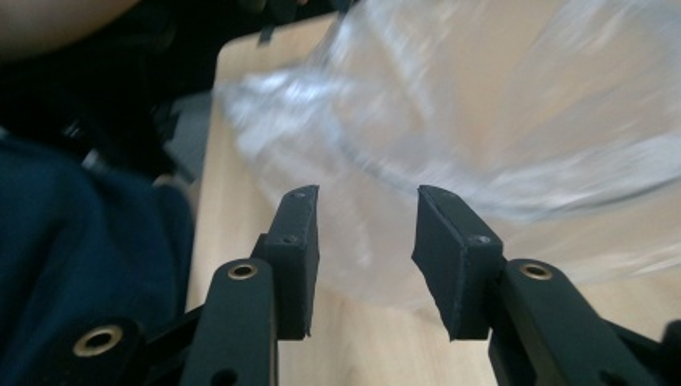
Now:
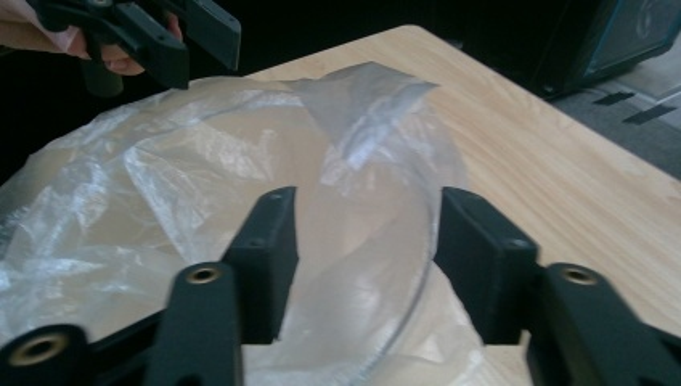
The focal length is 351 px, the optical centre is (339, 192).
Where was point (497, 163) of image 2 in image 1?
out of view
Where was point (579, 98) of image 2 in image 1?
out of view
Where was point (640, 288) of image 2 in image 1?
out of view
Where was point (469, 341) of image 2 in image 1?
[641, 267]
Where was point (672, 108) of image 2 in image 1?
out of view
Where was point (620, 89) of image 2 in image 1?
out of view
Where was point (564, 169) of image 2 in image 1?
out of view
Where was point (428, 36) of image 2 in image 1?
out of view
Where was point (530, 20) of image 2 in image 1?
out of view
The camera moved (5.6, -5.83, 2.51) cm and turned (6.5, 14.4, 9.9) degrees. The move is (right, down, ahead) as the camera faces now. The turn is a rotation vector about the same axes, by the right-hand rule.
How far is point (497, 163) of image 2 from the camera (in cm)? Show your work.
Same point in image 1: out of view, so can't triangulate
Estimated depth ≈ 36.7 cm
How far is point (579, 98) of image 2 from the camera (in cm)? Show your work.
Same point in image 1: out of view, so can't triangulate
Estimated depth ≈ 141.2 cm
